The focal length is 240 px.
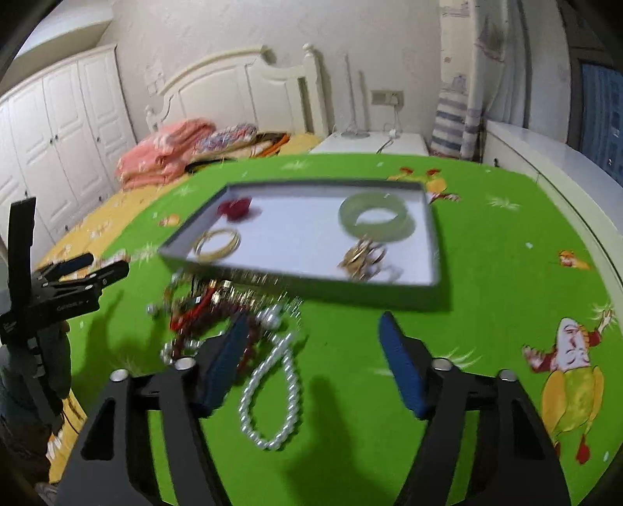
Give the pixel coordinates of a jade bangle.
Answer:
[351,217]

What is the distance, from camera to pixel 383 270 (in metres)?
0.210

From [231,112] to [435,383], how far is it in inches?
66.82

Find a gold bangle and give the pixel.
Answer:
[234,237]

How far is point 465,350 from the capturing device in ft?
0.459

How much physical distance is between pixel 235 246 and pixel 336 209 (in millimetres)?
131

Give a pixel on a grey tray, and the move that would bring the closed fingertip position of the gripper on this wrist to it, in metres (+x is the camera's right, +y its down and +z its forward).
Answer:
(304, 286), offset (-0.008, -0.013, 0.061)

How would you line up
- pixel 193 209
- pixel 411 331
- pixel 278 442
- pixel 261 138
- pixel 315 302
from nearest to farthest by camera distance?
pixel 278 442 → pixel 411 331 → pixel 315 302 → pixel 193 209 → pixel 261 138

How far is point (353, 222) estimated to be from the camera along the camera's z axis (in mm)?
257

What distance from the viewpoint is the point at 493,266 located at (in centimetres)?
18.9

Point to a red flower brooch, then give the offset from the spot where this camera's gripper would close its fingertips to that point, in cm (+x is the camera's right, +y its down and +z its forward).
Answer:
[236,206], offset (-10.5, -10.5, 17.7)

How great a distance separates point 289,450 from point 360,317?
11.2 cm

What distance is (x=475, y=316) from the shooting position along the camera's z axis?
0.516 feet

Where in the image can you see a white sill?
(545, 155)

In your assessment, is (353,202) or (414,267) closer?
(414,267)

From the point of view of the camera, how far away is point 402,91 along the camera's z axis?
97.8cm

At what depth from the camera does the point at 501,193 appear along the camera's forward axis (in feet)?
0.943

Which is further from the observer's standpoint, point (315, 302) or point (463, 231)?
point (463, 231)

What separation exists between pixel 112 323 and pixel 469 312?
37.6 cm

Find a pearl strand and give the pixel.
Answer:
[269,444]

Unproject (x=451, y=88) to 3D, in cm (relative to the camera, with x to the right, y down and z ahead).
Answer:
(55.3, -67.3, 66.2)

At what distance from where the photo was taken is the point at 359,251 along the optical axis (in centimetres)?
21.4

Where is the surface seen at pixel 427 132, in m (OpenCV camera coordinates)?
(0.621, -0.682, 1.074)
